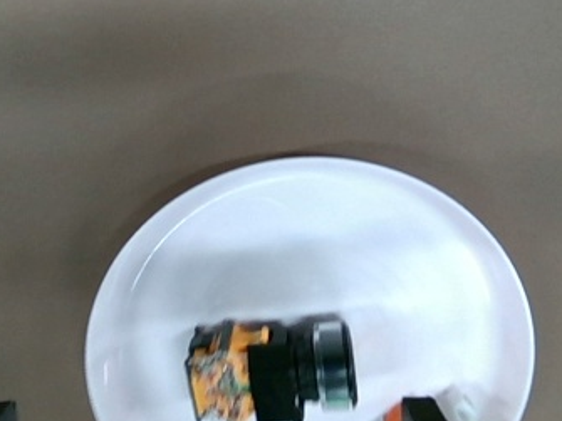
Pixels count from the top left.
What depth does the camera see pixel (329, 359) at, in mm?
about 264 mm
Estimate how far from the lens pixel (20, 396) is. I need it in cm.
about 29.5 cm
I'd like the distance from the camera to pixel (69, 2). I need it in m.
about 0.238 m
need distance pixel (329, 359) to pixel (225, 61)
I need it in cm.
about 12.5 cm
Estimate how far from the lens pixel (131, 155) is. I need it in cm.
about 25.9 cm
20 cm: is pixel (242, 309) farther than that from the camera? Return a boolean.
true
